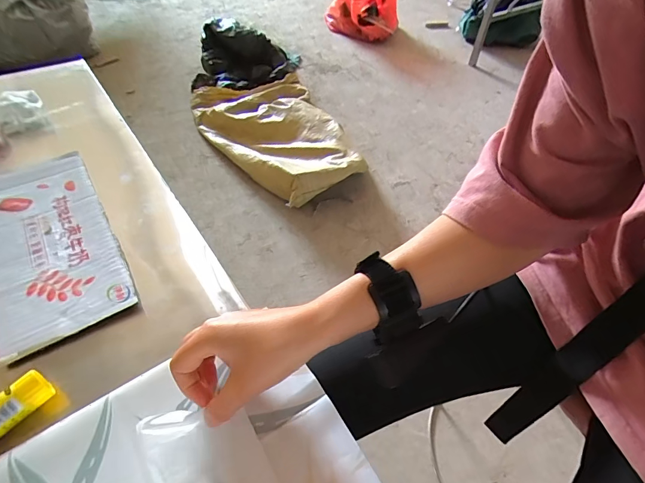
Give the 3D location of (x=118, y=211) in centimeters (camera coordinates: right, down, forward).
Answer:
(-27.9, -4.1, 50.7)

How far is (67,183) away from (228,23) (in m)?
1.718

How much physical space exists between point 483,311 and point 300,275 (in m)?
0.726

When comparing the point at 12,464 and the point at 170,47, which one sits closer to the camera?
the point at 12,464

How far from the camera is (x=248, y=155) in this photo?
4.516 feet

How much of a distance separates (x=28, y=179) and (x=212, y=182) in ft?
2.673

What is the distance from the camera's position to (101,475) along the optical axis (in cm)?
29.0

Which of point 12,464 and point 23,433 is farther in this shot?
point 23,433

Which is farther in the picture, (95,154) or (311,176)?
(311,176)

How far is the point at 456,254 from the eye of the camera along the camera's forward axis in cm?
29.6

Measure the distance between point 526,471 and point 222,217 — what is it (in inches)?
40.30

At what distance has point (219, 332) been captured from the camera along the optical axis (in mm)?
279

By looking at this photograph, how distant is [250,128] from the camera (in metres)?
1.498

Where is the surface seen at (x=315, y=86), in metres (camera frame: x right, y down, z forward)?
(-0.037, -0.828, 1.987)

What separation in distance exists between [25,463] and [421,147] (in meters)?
1.574

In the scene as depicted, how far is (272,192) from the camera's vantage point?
52.38 inches

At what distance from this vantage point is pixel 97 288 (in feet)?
1.369

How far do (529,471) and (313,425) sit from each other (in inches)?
26.23

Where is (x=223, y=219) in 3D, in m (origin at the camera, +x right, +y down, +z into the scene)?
(-0.322, -0.073, 1.206)

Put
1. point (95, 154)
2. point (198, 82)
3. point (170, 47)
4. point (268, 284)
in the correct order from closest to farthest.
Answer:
point (95, 154)
point (268, 284)
point (198, 82)
point (170, 47)

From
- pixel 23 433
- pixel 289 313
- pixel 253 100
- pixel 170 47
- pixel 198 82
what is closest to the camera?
pixel 289 313

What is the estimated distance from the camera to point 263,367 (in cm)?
27.1

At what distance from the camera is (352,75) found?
6.894ft
